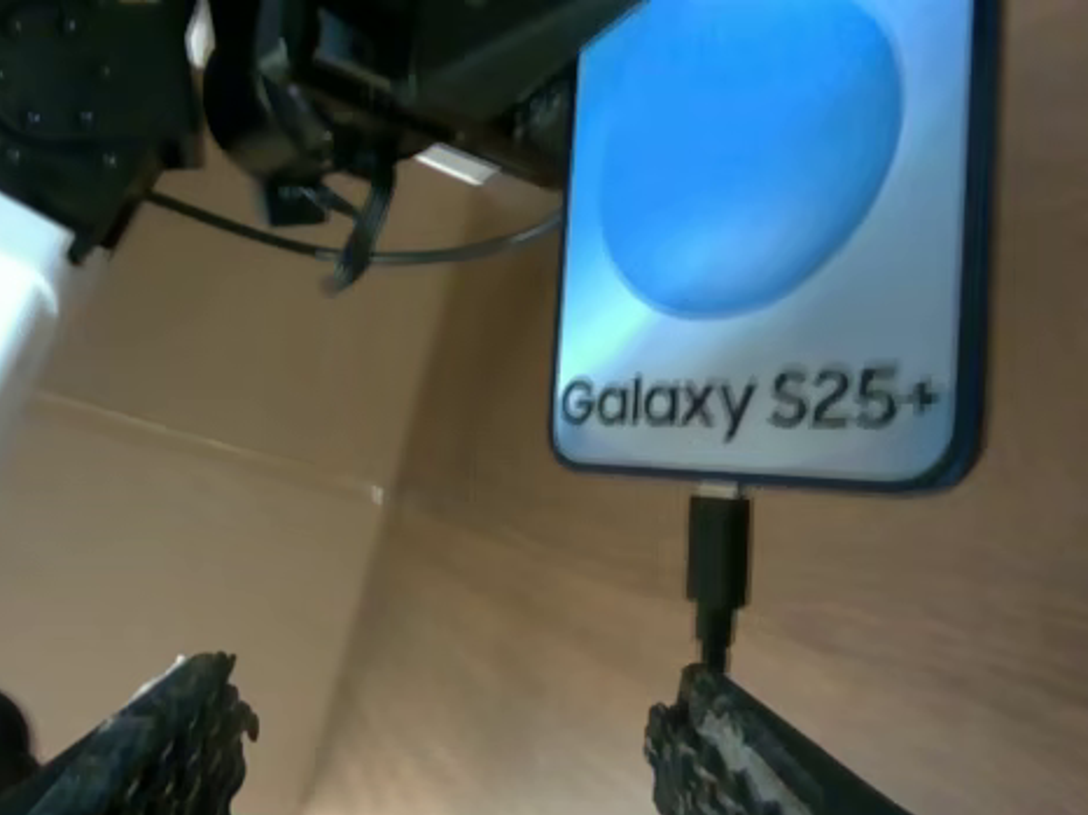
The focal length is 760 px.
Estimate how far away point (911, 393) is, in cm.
10.4
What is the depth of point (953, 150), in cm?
10.4
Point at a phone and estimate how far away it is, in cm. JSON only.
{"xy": [773, 288], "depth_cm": 12.1}
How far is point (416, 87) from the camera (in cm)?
16.5
